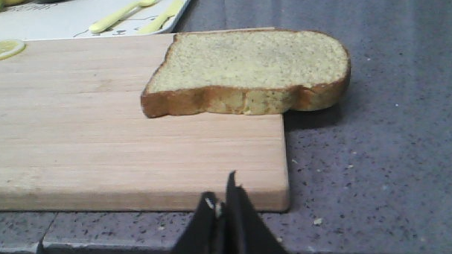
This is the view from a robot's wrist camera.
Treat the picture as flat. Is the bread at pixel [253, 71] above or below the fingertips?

above

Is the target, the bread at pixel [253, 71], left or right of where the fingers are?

right

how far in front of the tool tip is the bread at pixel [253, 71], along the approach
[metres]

0.156

